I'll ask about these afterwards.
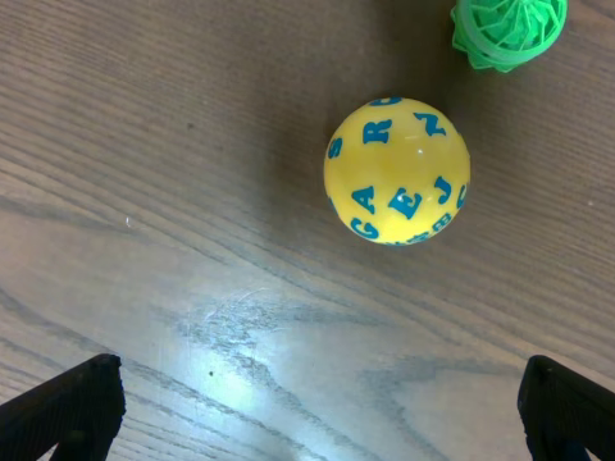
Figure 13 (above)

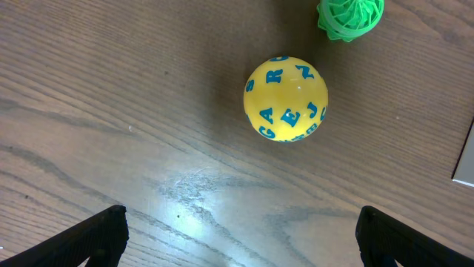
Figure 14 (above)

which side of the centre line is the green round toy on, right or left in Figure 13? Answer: right
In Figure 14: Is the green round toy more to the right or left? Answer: right
